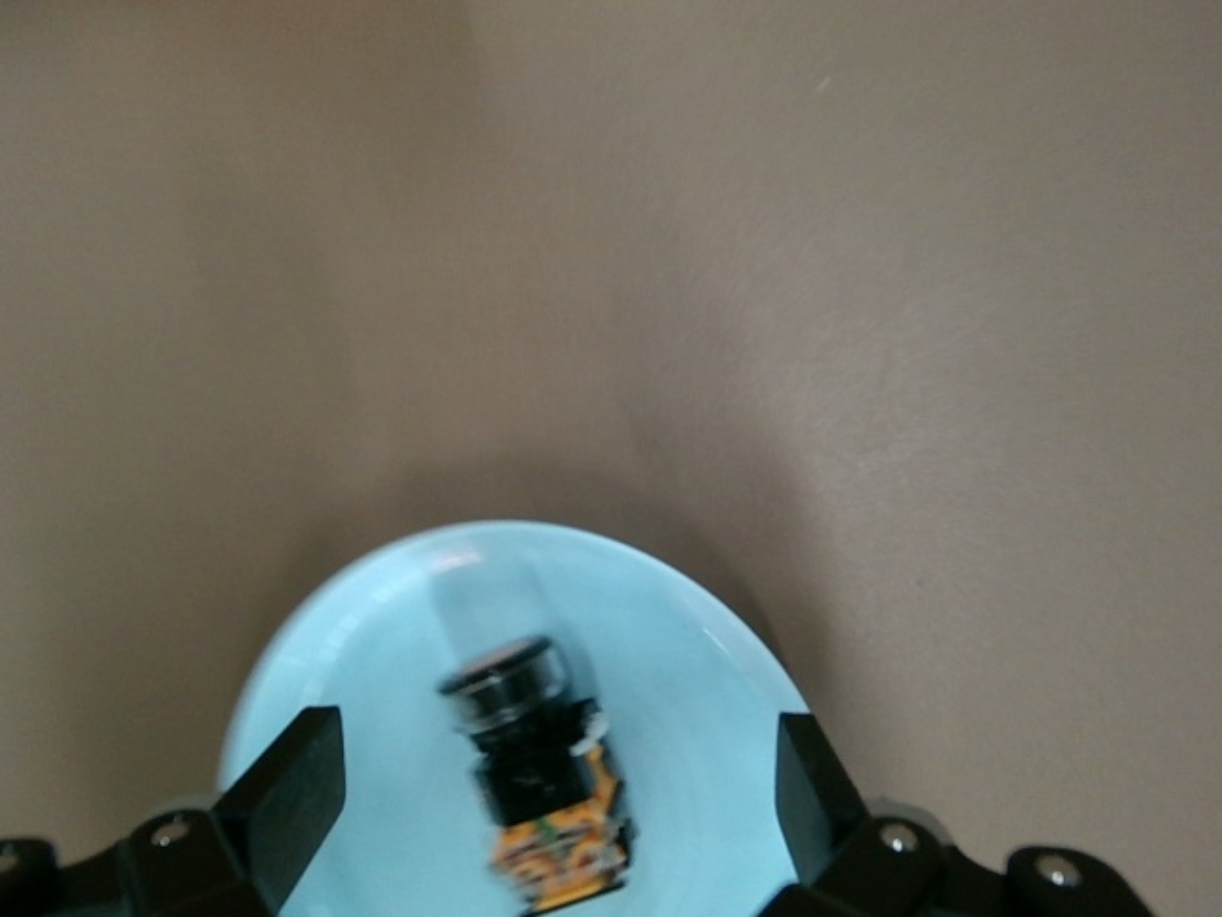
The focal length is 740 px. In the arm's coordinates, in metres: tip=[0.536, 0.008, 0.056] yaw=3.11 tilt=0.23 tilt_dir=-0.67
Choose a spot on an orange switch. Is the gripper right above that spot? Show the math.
Orange switch: pixel (541, 784)
Spot straight below the gripper: (610, 668)
Offset right in the image ~ -0.014 m
Offset up in the image ~ -0.024 m
Image right, in the arm's axes = (cos(yaw), sin(yaw)) = (cos(3.11), sin(3.11)) = (-1.000, 0.032)
Image up, in the arm's axes = (-sin(yaw), cos(yaw)) = (-0.032, -1.000)
Move = offset right * image right + offset up * image up = -0.014 * (-1.000, 0.032) + (-0.024) * (-0.032, -1.000) = (0.015, 0.024) m
New position = tip + move = (0.536, 0.008) + (0.015, 0.024) = (0.551, 0.032) m
Distance to move = sqrt(0.015**2 + 0.024**2) = 0.028 m
Lined up (within 0.02 m)? 0.028 >= 0.02, so no
